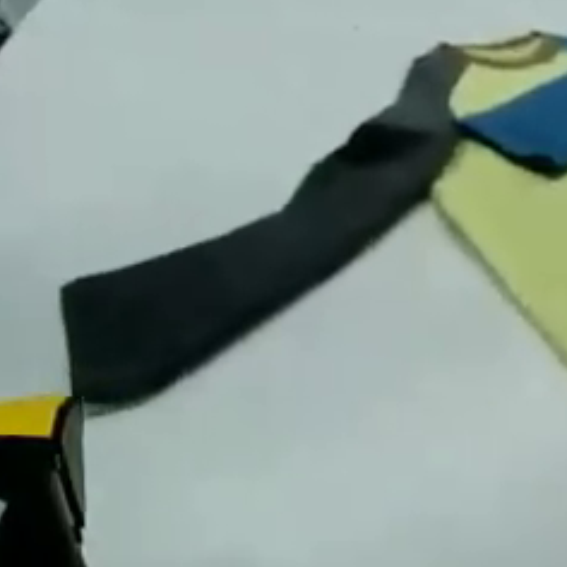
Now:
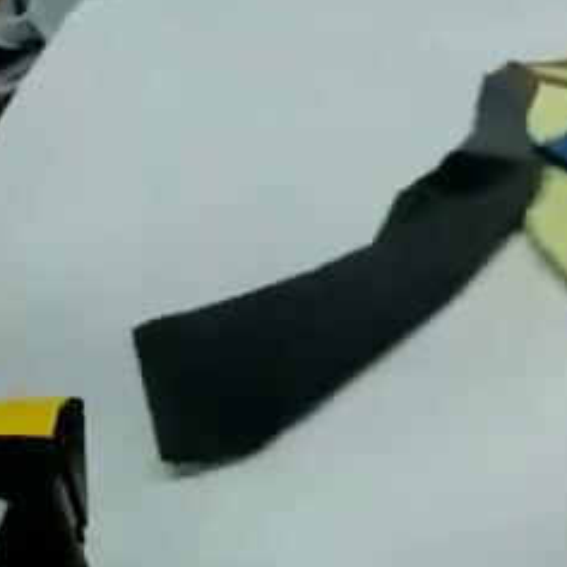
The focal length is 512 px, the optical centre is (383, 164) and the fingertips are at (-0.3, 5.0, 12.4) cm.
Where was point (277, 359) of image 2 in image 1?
[185, 312]
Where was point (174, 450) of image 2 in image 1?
[86, 392]
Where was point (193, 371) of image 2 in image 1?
[112, 323]
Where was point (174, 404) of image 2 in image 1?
[92, 352]
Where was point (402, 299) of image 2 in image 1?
[303, 259]
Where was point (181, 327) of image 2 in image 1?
[104, 285]
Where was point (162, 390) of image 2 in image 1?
[81, 339]
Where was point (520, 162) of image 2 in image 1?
[431, 135]
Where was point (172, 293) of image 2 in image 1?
[101, 256]
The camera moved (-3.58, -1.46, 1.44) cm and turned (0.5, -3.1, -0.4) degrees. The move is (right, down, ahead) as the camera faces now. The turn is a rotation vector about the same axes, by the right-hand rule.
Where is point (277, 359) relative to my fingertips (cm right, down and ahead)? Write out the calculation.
Same point in image 1: (185, 312)
Lens distortion: too large to triangulate
Estimated depth: about 21.6 cm
Right of the camera: about -4.8 cm
Down from the camera: about 8.8 cm
From the fingertips = (right, down, depth) - fingertips = (-4.8, 8.8, 21.6) - (-0.3, 5.0, 12.4) = (-4.5, 3.8, 9.2) cm
Is that point where the fingertips would close? no
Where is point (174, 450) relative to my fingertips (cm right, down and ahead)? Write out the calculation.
Same point in image 1: (86, 392)
Lens distortion: large, but it has little effect on this depth
Corrected for the turn = (86, 392) rotated by (-0.5, 3.1, 0.4) degrees = (119, 389)
Shift in y = 389 - 450 = -61 px
Pixels from centre = 389 - 164 = 225 px
Depth = (focal length * move down - pixels from centre * move ahead) / shift = (512 * (-1.46) - 225 * 1.44) / (-61) = (-747.52 - 324) / (-61) = -1071.52 / (-61) = 17.6 cm
Right of the camera: about -8.7 cm
Down from the camera: about 12.0 cm
From the fingertips = (right, down, depth) - fingertips = (-8.7, 12.0, 17.6) - (-0.3, 5.0, 12.4) = (-8.4, 7.0, 5.2) cm
Is that point where the fingertips would close? no
